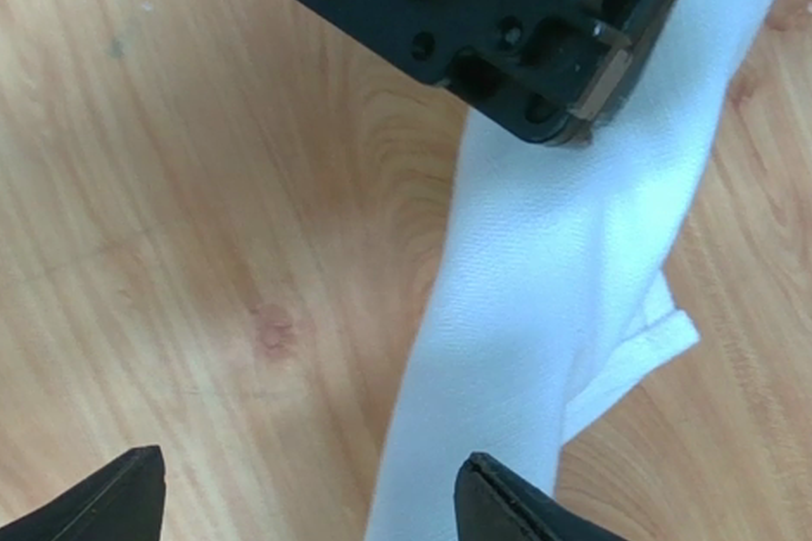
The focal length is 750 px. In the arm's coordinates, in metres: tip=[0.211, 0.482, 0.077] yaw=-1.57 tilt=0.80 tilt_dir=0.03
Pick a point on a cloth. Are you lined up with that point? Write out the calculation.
Cloth: pixel (555, 324)
Where the gripper would land if lowered vertically: (314, 425)
Offset right in the image ≈ 0.059 m
Offset up in the image ≈ 0.029 m
Image right, in the arm's axes = (cos(yaw), sin(yaw)) = (cos(-1.57), sin(-1.57)) = (0.001, -1.000)
Image up, in the arm's axes = (-sin(yaw), cos(yaw)) = (1.000, 0.001)
Move = offset right * image right + offset up * image up = 0.059 * (0.001, -1.000) + 0.029 * (1.000, 0.001) = (0.029, -0.059) m
Goal = tip + move = (0.211, 0.482) + (0.029, -0.059) = (0.240, 0.423) m
Distance to move = sqrt(0.029^2 + (-0.059)^2) = 0.066 m
Lined up (within 0.02 m)? 0.066 >= 0.02, so no
